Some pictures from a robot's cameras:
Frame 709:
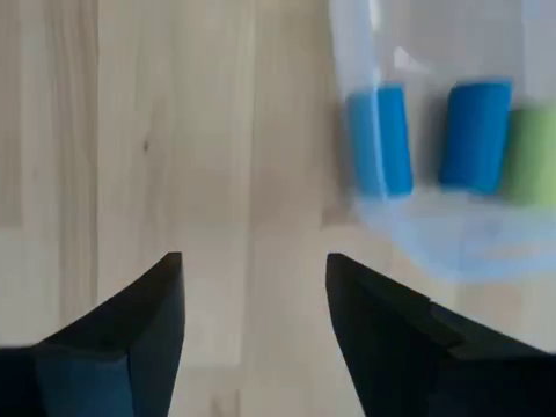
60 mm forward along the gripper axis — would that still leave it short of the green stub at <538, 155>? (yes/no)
yes
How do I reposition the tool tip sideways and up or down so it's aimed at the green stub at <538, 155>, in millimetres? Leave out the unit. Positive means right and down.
(167, -9)
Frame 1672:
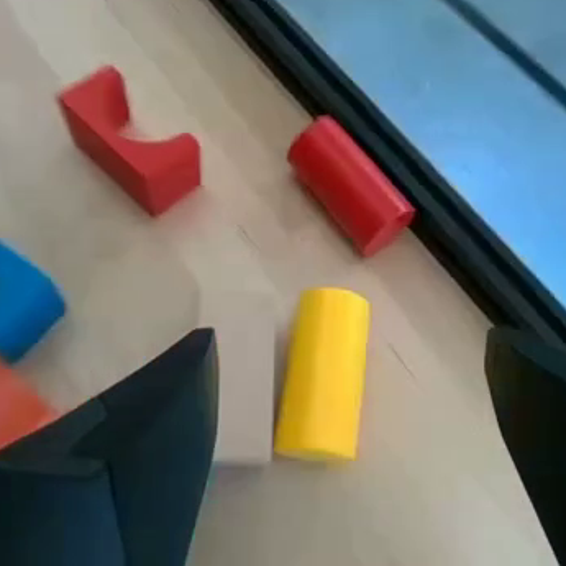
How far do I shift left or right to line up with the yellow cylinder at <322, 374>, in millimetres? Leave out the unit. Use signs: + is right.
-4
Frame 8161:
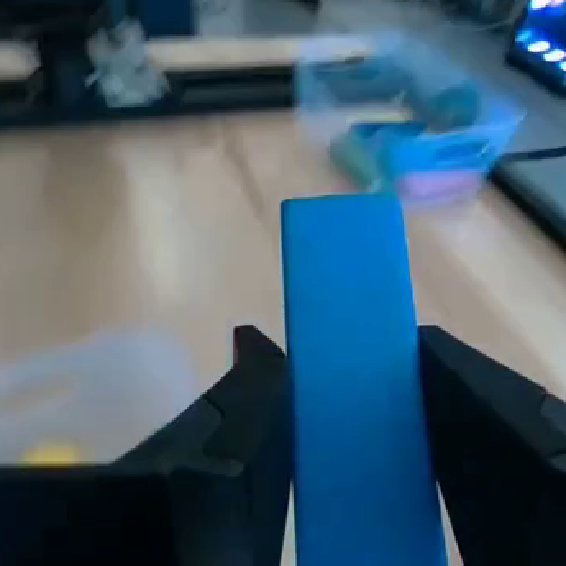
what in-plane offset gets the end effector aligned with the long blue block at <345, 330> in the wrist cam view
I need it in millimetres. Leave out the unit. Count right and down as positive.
(-3, -12)
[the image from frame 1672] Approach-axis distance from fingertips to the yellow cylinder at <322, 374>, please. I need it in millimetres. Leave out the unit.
71
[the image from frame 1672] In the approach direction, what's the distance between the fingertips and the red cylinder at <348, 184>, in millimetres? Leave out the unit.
138
